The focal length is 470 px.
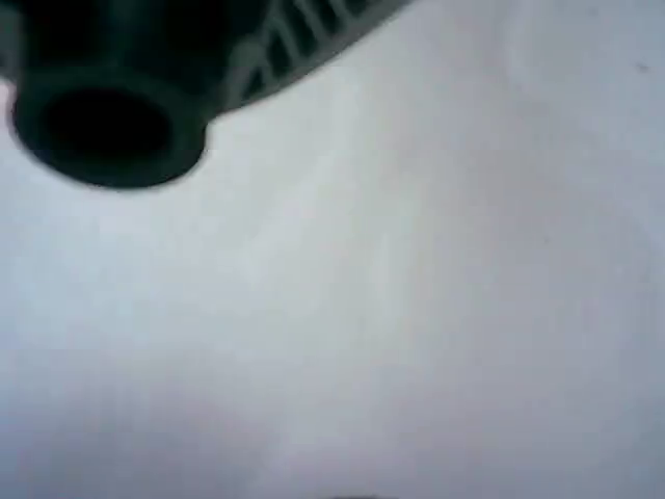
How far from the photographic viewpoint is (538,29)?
14.7 cm

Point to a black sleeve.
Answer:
(103, 125)

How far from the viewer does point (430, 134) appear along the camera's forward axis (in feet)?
0.543

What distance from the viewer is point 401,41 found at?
15.0 cm

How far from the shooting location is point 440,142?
16.7cm

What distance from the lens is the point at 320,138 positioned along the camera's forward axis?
0.542 ft

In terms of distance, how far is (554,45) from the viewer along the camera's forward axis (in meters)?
0.150

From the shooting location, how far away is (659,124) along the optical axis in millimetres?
157

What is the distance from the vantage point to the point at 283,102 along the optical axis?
160mm
